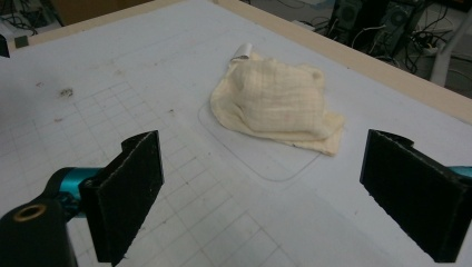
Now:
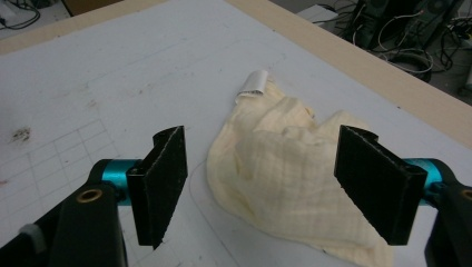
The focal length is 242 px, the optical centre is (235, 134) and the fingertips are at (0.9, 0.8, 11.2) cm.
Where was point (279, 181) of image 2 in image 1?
[260, 86]
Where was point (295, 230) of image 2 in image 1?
[273, 125]
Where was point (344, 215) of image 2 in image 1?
[303, 111]
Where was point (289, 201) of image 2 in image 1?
[267, 100]
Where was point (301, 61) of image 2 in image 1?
[276, 41]
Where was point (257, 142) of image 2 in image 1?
[246, 66]
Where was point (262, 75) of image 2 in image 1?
[247, 45]
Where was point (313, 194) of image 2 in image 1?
[282, 95]
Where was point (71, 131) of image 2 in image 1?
[105, 89]
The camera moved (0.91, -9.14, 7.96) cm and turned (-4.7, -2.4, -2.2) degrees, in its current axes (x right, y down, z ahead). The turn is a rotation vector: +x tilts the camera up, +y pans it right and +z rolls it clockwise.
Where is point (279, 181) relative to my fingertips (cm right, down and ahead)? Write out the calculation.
Match in image 1: (260, 86)
Lens distortion: small
Corrected for the turn = (260, 86) rotated by (4.7, 2.4, 2.2) degrees = (273, 66)
Disparity in y = 66 − 181 = -115 px
Pixels from centre = 66 − 134 = -68 px
Depth = (focal length × move down − pixels from centre × move ahead) / disparity = (242 × (-9.14) − (-68) × 7.96) / (-115) = (-2211.88 − (-541.28)) / (-115) = -1670.6 / (-115) = 14.5 cm
Right of the camera = (x − centre x) × depth / focal length = (279 − 235) × 14.5 / 242 = 2.6 cm
Down from the camera = (y − centre y) × depth / focal length = (181 − 134) × 14.5 / 242 = 2.8 cm
Offset = (right, down, depth) − fingertips = (2.6, 2.8, 14.5) − (0.9, 0.8, 11.2) = (1.7, 2.0, 3.3) cm
Between the fingers? no
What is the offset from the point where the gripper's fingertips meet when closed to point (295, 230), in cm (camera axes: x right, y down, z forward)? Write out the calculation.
Match in image 1: (273, 125)
Lens distortion: small
Corrected for the turn = (273, 125) rotated by (4.7, 2.4, 2.2) degrees = (284, 107)
Disparity in y = 107 − 230 = -123 px
Pixels from centre = 107 − 134 = -27 px
Depth = (focal length × move down − pixels from centre × move ahead) / disparity = (242 × (-9.14) − (-27) × 7.96) / (-123) = (-2211.88 − (-214.92)) / (-123) = -1996.96 / (-123) = 16.2 cm
Right of the camera = (x − centre x) × depth / focal length = (295 − 235) × 16.2 / 242 = 4.0 cm
Down from the camera = (y − centre y) × depth / focal length = (230 − 134) × 16.2 / 242 = 6.4 cm
Offset = (right, down, depth) − fingertips = (4.0, 6.4, 16.2) − (0.9, 0.8, 11.2) = (3.1, 5.6, 5.0) cm
Between the fingers? no
